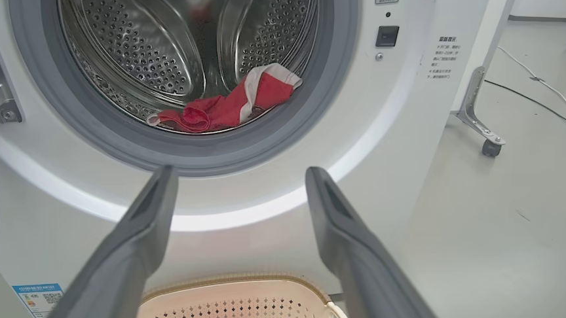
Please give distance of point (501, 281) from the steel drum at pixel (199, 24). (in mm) 773 mm
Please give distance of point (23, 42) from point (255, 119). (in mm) 258 mm
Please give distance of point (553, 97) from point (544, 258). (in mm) 1097 mm
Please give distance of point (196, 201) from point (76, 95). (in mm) 183 mm
